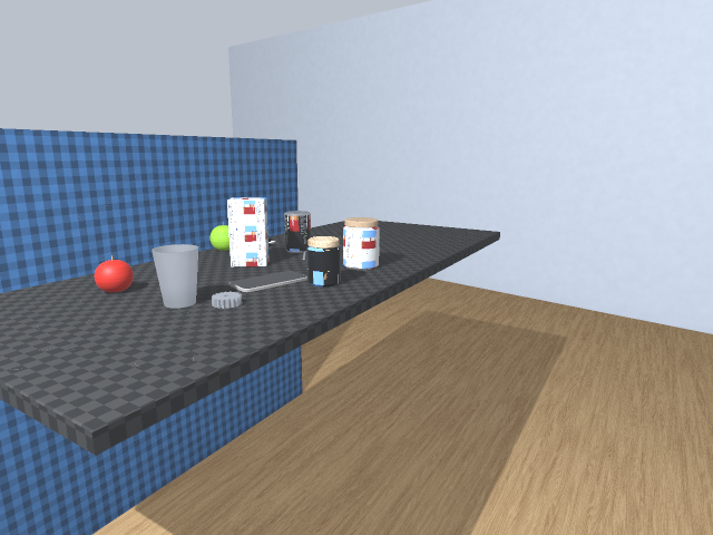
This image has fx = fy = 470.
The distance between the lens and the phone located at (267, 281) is 999 millimeters.
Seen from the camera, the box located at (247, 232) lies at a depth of 1139 millimeters.
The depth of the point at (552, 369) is 2699 millimeters.
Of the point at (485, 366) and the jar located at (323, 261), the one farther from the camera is the point at (485, 366).
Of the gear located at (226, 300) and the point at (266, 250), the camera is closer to the gear located at (226, 300).
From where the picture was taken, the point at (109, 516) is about 1562 millimeters away.
